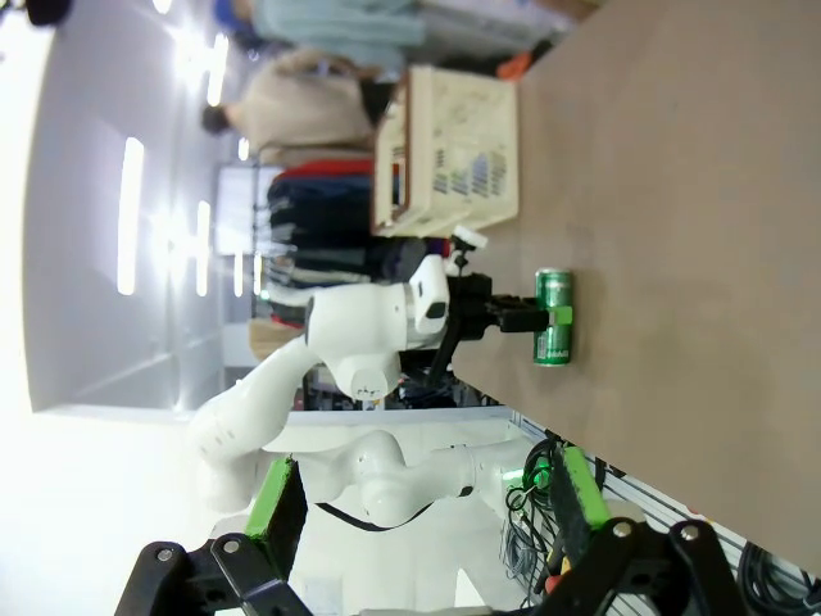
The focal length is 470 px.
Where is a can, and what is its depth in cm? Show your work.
Pixel: (554, 334)
Edges: (553, 268), (553, 366)
Size in pixels = 366 − 268 = 98 px
Physical size ≈ 13.2 cm
Distance from the camera = focal length × physical size ÷ size in pixels = 470 × 13.2 ÷ 98 = 63.3 cm
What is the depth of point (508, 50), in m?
1.689
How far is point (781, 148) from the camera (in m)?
0.281
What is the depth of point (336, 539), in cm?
158.6
